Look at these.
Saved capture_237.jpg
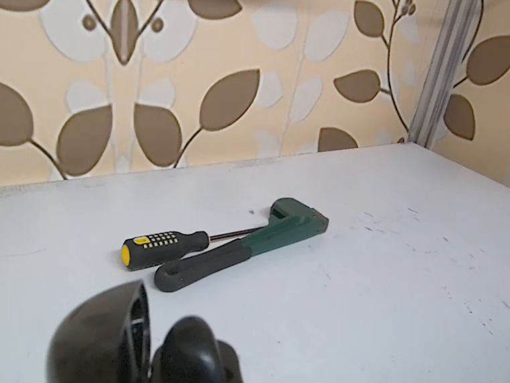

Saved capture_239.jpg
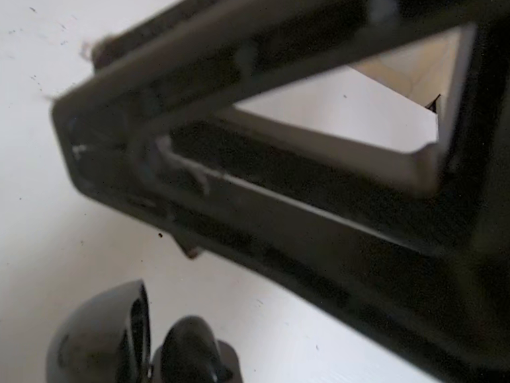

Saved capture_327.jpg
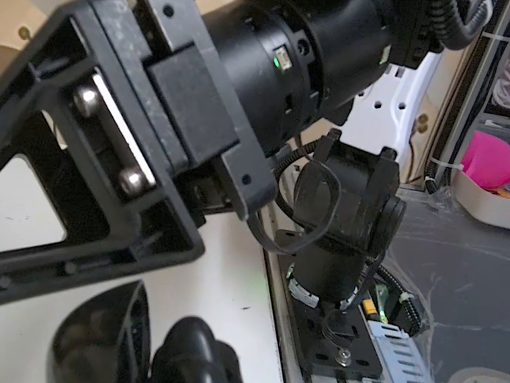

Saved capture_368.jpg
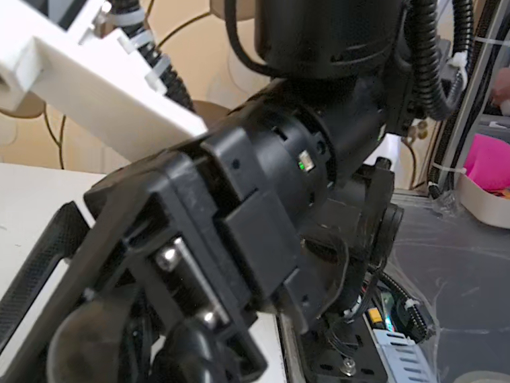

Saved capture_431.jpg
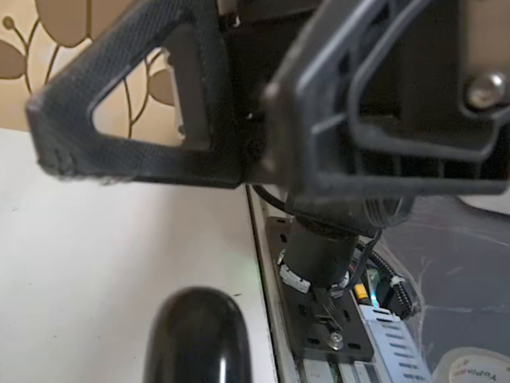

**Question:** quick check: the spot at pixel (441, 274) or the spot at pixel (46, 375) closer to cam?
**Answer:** spot at pixel (46, 375)

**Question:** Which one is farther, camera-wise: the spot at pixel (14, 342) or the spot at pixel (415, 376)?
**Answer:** spot at pixel (415, 376)

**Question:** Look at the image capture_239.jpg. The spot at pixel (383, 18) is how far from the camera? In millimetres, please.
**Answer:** 44

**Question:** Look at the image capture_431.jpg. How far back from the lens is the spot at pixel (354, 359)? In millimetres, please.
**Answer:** 380

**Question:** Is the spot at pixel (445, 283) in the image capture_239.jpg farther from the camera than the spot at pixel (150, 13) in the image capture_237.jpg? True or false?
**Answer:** false

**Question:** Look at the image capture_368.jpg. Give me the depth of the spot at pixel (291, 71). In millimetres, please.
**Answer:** 182

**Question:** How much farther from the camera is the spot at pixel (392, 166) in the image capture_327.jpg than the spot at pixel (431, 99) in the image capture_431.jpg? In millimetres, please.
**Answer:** 254

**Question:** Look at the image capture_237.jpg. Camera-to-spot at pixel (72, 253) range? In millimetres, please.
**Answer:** 425

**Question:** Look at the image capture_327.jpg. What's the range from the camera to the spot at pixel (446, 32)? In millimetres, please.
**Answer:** 207

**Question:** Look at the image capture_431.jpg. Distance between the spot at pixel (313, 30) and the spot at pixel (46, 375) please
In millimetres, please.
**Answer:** 319

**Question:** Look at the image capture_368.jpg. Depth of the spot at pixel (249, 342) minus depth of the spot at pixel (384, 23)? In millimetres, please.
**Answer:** -42

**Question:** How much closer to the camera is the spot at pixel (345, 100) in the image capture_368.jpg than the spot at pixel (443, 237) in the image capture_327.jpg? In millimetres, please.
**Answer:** 437

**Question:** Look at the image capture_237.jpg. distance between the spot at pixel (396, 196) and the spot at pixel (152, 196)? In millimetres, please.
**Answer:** 344

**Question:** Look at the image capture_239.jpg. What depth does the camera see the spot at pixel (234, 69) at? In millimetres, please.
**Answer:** 53

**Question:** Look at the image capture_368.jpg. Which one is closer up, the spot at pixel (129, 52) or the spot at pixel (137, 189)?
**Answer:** spot at pixel (137, 189)

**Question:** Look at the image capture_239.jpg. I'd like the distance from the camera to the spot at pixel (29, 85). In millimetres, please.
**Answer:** 348

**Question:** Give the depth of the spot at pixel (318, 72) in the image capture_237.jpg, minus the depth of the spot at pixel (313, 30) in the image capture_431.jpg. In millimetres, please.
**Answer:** 686

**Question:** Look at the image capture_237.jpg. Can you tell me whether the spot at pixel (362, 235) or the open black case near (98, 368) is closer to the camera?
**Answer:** open black case near (98, 368)

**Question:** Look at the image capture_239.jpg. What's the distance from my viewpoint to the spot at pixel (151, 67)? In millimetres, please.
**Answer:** 55

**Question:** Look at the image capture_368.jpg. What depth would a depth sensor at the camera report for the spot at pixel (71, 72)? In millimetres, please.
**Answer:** 136

